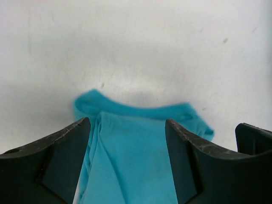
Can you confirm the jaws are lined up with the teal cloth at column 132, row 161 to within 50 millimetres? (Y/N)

N

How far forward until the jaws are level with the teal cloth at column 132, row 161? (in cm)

Looks like 1.2 centimetres.

